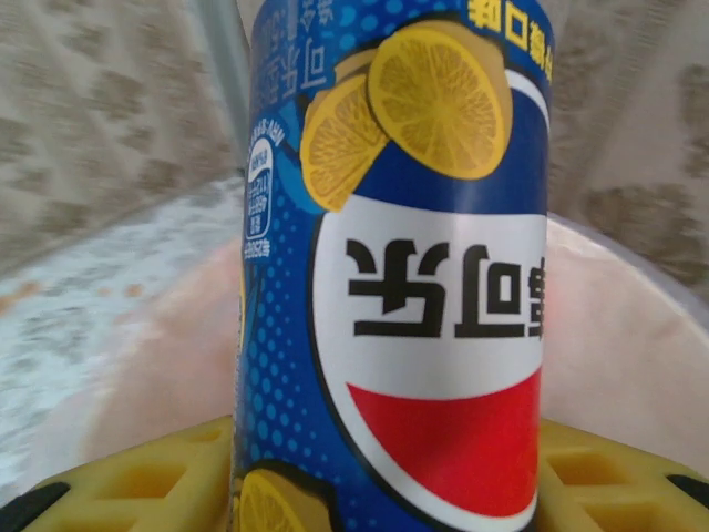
### farther from camera: the blue-label bottle at (x=404, y=277) or the bin at (x=632, y=355)?
The bin is the more distant one.

### In terms of distance from the camera, does the surface at (x=205, y=112) exceed the surface at (x=91, y=350)?
Yes

### How far back from the lens is the surface at (x=74, y=214)? Round it.
0.61 metres.

